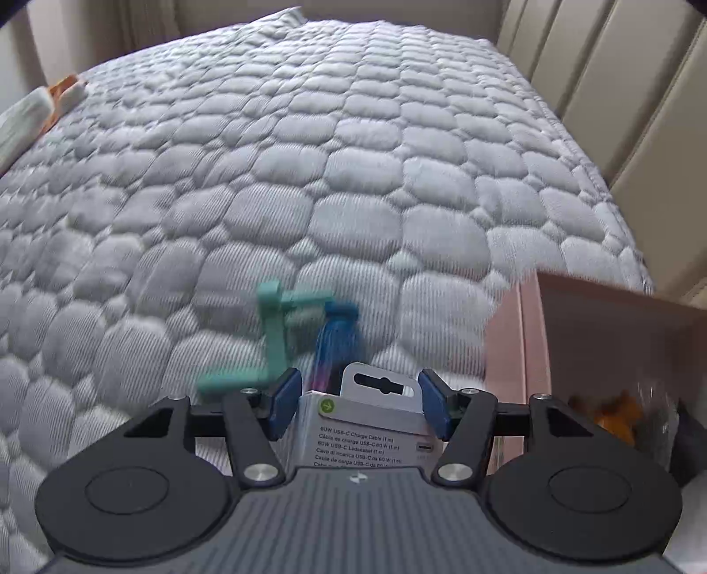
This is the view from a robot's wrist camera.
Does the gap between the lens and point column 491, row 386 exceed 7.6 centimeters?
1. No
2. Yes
2
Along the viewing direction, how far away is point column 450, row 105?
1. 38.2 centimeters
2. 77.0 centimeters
1
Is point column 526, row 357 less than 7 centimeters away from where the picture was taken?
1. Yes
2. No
2
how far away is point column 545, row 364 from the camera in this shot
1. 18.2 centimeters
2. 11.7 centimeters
2
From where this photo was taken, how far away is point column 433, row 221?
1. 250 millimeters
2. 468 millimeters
1
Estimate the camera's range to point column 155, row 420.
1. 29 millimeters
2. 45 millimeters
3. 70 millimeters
3
